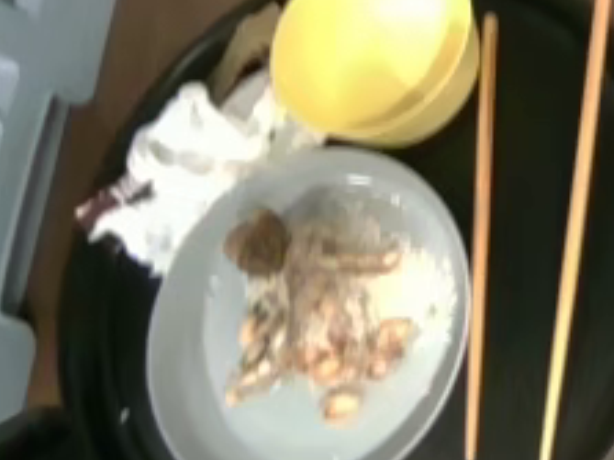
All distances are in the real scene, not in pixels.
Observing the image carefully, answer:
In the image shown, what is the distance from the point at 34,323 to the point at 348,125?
0.788 ft

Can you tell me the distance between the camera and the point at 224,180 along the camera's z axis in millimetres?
528

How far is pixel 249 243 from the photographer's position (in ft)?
1.62

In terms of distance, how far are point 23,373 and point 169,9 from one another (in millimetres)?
252

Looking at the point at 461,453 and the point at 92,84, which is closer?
the point at 461,453

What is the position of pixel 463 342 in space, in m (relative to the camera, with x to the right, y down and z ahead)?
(0.076, 0.054, 0.433)

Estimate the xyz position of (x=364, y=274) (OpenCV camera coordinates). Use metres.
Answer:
(0.031, 0.022, 0.467)

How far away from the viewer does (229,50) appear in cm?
56.4

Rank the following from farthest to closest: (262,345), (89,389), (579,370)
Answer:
(89,389), (262,345), (579,370)

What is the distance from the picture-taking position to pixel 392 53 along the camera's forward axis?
1.705ft

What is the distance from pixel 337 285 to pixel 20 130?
245 mm

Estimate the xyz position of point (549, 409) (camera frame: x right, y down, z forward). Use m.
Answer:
(0.111, 0.083, 0.408)

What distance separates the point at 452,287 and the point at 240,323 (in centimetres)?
12.7

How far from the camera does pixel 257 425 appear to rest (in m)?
0.48

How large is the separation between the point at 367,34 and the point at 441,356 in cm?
19.6

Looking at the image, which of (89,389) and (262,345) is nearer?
(262,345)

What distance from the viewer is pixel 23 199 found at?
59.5 cm

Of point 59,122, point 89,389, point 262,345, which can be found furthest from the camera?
point 59,122

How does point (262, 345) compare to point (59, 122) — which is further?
point (59, 122)

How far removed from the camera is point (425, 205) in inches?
18.33

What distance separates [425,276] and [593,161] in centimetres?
10.4

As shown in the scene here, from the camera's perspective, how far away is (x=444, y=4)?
19.19 inches

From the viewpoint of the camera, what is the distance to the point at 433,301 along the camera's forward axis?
454mm
